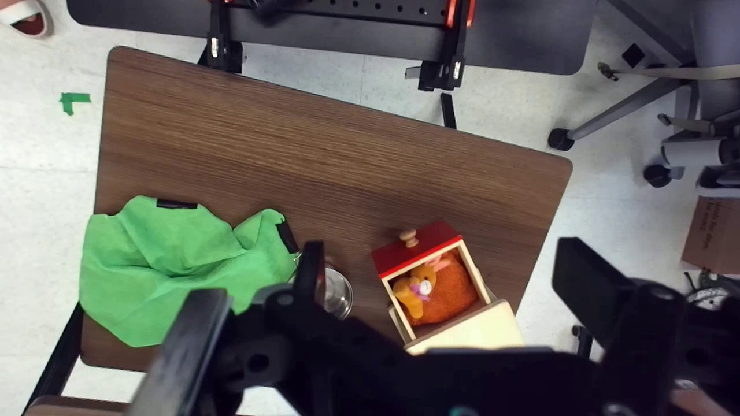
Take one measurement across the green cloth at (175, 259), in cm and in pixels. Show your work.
Physical size ≈ 29.5 cm
Edges: (79, 296), (284, 218)
Apparent size = √((284 − 79)² + (296 − 218)²) = 219 px
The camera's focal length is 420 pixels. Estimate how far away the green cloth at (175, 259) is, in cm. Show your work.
Distance from the camera = focal length × physical size ÷ apparent size = 420 × 29.5 ÷ 219 = 56.6 cm
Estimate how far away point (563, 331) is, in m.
1.472
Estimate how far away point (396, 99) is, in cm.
117.9
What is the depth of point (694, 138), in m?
0.855
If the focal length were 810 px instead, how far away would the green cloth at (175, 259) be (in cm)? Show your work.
Distance from the camera = focal length × physical size ÷ apparent size = 810 × 29.5 ÷ 219 = 109.1 cm
